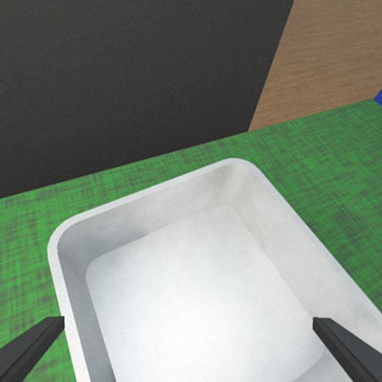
the bin at [203, 285] camera range: 262 millimeters.
point [129, 101] depth from viewpoint: 623 millimeters.
extra depth of point [188, 111] over point [243, 323]: 487 millimeters.
point [59, 9] depth from viewpoint: 426 millimeters.
